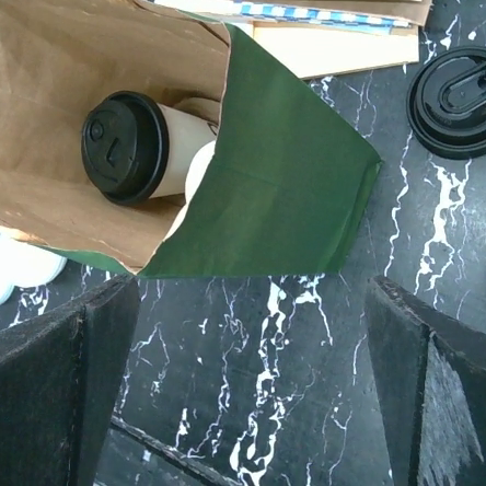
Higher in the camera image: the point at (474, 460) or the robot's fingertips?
the robot's fingertips

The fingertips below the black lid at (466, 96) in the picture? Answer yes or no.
yes

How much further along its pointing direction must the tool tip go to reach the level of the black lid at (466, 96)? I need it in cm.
about 23.2 centimetres

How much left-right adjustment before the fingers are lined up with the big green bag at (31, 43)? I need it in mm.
left 156 millimetres

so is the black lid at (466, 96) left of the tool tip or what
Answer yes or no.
no

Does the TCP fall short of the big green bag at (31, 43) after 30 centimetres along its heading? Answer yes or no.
no

